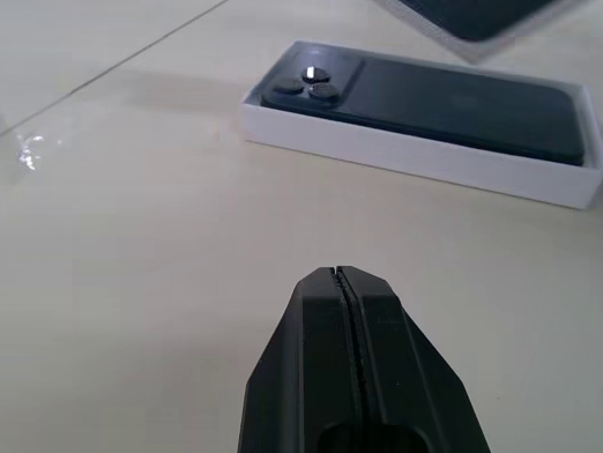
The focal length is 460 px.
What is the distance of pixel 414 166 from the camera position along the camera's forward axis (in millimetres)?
215

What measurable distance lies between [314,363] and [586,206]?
0.194 metres

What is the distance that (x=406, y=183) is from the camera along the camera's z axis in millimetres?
221

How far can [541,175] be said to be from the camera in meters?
0.200

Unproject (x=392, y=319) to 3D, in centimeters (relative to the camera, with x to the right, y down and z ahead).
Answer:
(1.4, 1.5, 7.1)

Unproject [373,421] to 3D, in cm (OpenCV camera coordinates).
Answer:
(0.9, 2.5, 5.7)

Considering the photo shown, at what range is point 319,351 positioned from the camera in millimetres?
65

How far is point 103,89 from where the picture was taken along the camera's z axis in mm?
288

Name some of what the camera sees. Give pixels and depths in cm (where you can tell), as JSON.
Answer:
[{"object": "phone", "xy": [448, 108]}, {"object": "white box", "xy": [422, 162], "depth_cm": 21.3}]

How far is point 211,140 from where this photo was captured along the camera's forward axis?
9.78 inches

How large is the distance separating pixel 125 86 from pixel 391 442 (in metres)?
0.289

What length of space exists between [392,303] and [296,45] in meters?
0.235

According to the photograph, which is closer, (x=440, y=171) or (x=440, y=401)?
(x=440, y=401)

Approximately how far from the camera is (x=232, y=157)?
23.7 cm

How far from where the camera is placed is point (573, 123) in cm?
21.9
